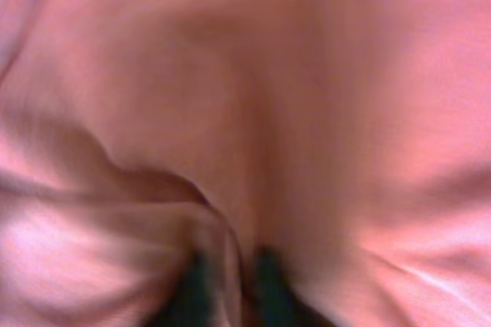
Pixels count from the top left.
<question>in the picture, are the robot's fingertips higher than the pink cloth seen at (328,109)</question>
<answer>no</answer>
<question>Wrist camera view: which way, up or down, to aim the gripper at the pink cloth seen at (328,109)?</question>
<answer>up</answer>
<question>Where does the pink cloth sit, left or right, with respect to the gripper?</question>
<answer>right</answer>
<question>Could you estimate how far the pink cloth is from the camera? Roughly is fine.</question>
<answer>9 centimeters</answer>
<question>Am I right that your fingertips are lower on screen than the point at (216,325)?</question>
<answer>no</answer>
